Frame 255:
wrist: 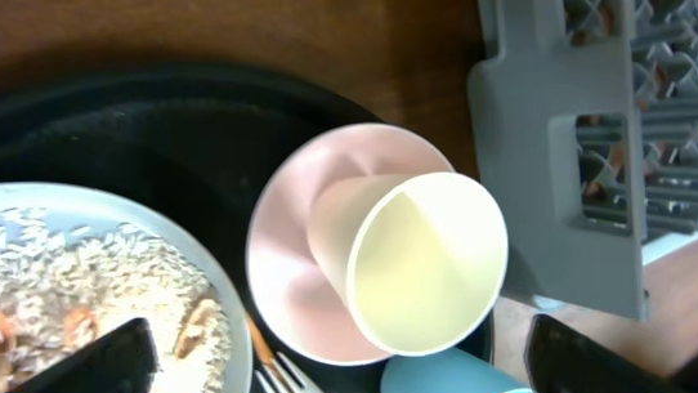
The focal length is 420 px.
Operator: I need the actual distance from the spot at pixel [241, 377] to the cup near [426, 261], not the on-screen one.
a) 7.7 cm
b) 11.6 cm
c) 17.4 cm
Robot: b
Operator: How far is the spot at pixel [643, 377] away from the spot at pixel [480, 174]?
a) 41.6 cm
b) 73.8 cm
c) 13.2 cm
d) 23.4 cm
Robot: d
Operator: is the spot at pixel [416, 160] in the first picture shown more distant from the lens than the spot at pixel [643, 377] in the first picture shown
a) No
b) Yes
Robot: b
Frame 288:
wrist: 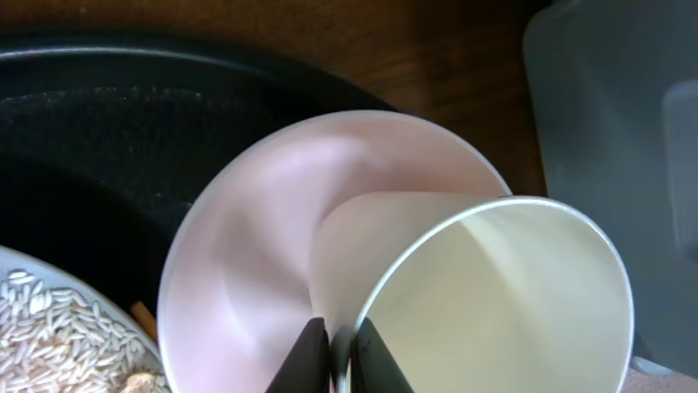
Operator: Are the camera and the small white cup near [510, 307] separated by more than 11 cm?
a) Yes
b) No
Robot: a
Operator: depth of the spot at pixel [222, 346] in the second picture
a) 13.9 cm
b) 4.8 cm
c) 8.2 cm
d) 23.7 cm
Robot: a
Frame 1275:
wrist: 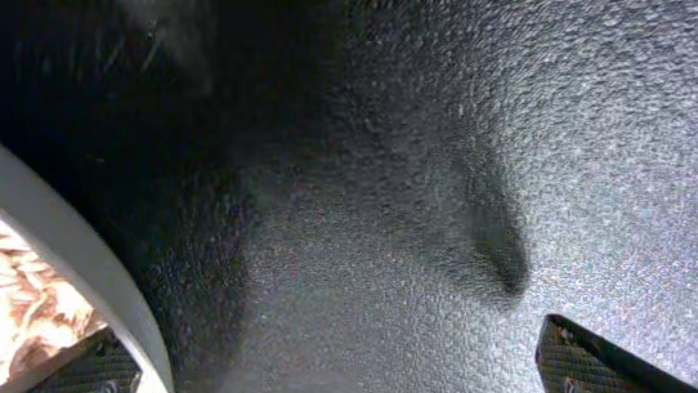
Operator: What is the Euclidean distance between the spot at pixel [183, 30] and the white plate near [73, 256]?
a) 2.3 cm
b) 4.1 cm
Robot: b
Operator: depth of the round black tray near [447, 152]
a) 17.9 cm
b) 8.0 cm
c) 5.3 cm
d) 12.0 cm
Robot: b
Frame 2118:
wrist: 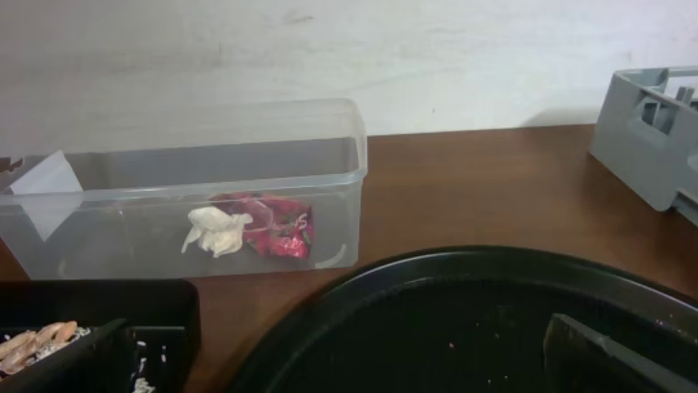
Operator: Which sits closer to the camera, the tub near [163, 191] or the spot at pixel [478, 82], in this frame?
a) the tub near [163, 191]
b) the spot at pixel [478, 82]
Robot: a
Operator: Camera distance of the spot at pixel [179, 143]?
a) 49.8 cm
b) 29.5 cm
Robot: a
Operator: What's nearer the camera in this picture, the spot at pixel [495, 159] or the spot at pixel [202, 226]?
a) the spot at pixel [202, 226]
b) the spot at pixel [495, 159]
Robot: a
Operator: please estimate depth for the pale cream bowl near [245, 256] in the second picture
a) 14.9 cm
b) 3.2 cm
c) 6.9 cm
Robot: a
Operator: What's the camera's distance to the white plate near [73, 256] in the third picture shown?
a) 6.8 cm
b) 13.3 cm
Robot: a
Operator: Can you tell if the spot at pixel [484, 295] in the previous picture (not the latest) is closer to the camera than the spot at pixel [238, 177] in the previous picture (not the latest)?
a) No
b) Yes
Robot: a
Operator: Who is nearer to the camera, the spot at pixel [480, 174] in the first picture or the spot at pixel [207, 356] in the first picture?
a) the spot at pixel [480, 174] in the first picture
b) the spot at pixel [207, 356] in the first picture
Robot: b
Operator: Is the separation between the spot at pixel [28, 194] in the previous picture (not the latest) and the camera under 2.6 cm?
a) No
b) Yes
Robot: a
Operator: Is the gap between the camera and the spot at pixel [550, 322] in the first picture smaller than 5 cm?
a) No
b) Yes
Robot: a
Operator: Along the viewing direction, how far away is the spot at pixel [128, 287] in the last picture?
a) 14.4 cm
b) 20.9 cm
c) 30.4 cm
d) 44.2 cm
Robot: c
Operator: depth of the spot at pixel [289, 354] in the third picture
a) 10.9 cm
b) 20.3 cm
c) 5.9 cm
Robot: a
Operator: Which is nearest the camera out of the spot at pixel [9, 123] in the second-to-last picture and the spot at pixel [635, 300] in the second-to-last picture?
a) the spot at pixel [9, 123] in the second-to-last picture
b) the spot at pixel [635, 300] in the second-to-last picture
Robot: a
